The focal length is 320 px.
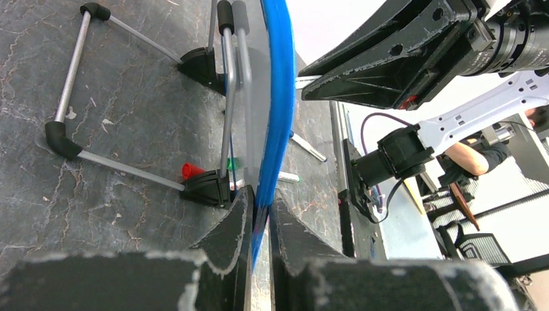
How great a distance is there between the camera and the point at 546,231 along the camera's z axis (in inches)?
110.59

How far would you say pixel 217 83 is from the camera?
1.204ft

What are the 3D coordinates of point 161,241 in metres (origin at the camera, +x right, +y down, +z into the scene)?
(-0.079, 0.060, 0.219)

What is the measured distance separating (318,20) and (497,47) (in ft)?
1.927

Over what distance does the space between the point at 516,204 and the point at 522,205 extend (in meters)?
0.070

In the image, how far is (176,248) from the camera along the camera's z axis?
22.6 centimetres

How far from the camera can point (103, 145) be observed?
218mm

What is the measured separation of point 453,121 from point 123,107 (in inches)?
20.16

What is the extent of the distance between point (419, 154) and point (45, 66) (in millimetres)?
542

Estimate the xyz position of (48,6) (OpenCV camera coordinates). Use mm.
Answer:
(-172, -113, 234)

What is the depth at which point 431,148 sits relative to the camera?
21.76 inches

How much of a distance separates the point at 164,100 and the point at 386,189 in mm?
593

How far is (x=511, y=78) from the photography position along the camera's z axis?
0.502 meters

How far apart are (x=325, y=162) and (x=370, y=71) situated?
0.313 metres

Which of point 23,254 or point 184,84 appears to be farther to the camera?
point 184,84

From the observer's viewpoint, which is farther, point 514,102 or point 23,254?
point 514,102

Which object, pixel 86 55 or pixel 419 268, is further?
pixel 86 55

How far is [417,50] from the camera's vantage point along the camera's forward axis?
0.227 m

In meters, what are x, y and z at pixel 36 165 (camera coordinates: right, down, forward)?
(-0.135, 0.005, 0.176)

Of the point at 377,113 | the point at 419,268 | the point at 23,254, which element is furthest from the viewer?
the point at 377,113

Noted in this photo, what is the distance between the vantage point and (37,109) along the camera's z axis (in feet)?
0.629

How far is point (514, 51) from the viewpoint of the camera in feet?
0.805

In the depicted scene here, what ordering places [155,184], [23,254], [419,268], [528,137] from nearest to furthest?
[419,268] < [23,254] < [155,184] < [528,137]
